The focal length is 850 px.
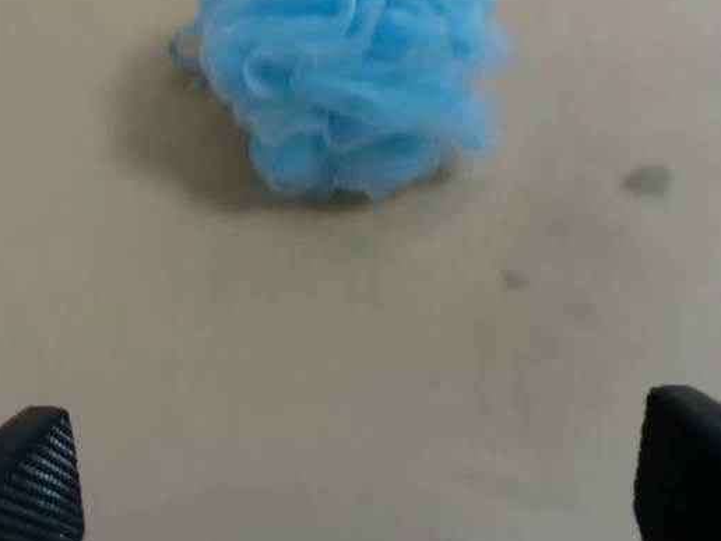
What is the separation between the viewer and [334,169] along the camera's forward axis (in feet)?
1.283

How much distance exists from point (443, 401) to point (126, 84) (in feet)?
0.782

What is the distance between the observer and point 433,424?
14.54 inches

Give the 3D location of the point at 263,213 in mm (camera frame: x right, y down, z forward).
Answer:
(-48, -28, 418)

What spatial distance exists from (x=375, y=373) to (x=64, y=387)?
5.34 inches

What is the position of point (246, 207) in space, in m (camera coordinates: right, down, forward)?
(-0.056, -0.031, 0.419)

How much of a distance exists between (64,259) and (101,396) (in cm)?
7.3

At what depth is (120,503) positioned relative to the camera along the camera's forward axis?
0.346 meters

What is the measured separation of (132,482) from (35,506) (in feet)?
0.864

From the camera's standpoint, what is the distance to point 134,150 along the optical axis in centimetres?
43.3

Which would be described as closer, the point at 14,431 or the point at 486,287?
the point at 14,431

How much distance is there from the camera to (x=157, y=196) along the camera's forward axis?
0.420 meters

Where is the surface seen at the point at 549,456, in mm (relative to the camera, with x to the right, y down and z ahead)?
(80, 78, 365)

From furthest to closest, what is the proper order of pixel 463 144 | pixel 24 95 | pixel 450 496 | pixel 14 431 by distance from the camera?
pixel 24 95 → pixel 463 144 → pixel 450 496 → pixel 14 431

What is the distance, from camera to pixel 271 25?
1.168ft

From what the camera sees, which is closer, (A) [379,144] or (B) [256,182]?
(A) [379,144]

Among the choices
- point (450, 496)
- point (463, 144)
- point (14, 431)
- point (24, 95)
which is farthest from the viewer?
point (24, 95)

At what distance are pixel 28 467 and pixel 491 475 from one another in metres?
0.284

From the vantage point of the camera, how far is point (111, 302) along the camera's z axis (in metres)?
0.390

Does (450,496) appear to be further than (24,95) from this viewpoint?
No

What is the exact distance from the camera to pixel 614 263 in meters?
0.412

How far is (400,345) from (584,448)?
8.9cm

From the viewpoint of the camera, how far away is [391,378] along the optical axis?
37.9cm
